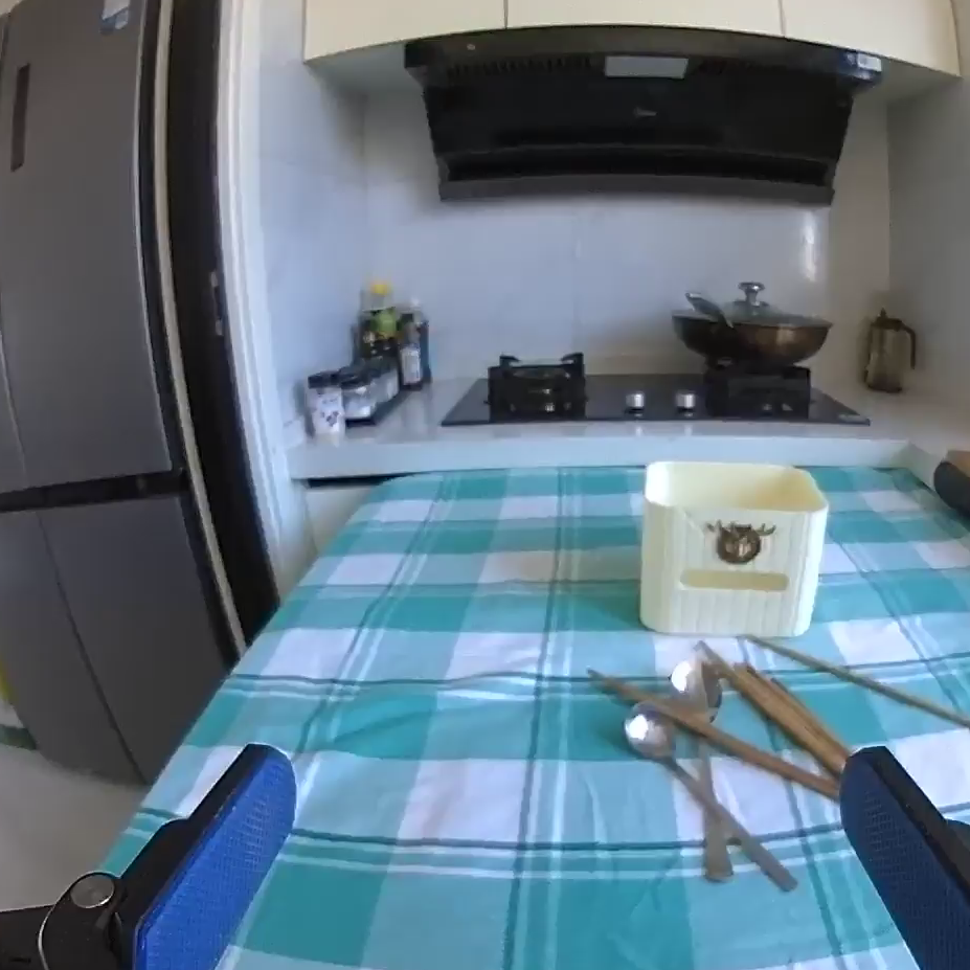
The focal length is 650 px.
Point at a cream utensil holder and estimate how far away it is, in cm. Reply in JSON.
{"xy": [730, 538], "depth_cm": 53.2}
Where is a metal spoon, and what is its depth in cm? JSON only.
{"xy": [650, 731], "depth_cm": 44.2}
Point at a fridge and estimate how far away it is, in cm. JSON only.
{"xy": [45, 377], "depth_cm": 86.2}
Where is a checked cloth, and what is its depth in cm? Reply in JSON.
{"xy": [480, 957], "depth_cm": 29.9}
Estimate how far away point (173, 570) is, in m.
1.018
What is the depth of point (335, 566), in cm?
73.1
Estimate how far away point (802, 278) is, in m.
1.372
